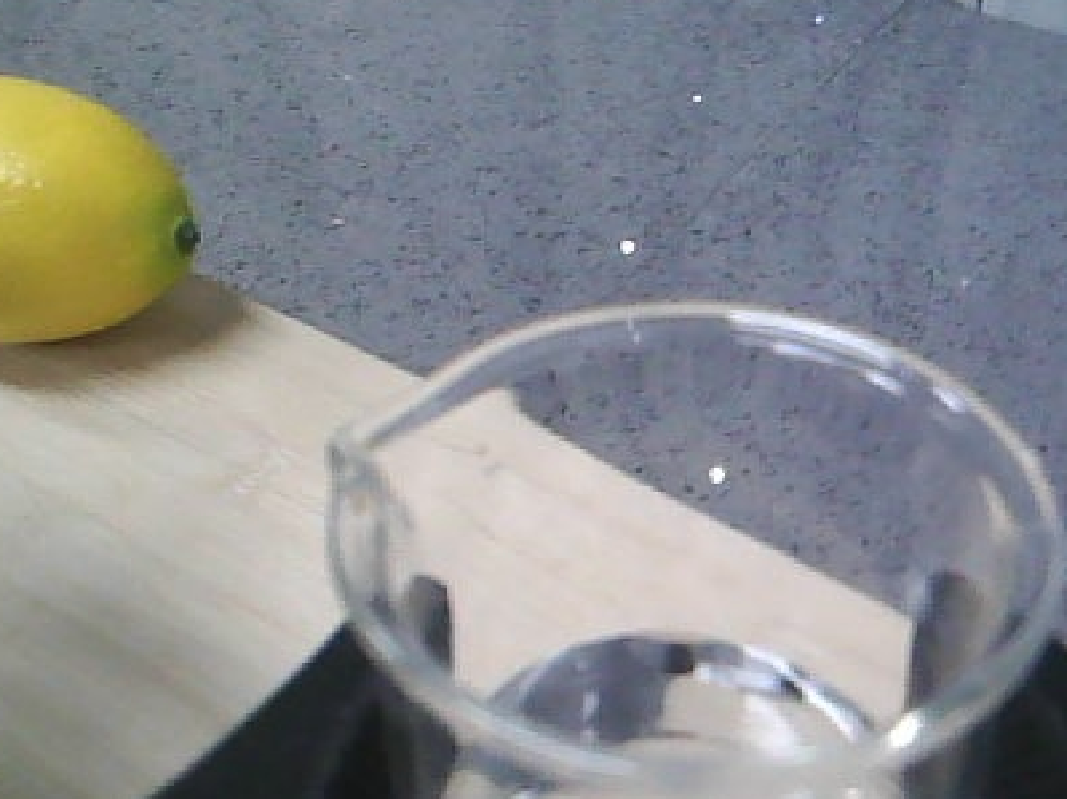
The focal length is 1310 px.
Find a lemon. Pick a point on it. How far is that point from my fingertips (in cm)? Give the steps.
Where the fingertips would meet: at (705, 672), depth ≈ 11.7 cm
Lemon: at (6, 209), depth ≈ 29.8 cm
Ahead = object depth − fingertip depth = 29.8 − 11.7 = 18.1 cm
Right of the fingertips ≈ -15.7 cm
Down from the fingertips ≈ -5.6 cm
Distance = √(ahead² + right² + down²) = √(18.1² + (-15.7)² + (-5.6)²) = 24.6 cm
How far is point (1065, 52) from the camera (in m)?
0.54
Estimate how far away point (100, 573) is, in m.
0.28
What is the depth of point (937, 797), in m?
0.11
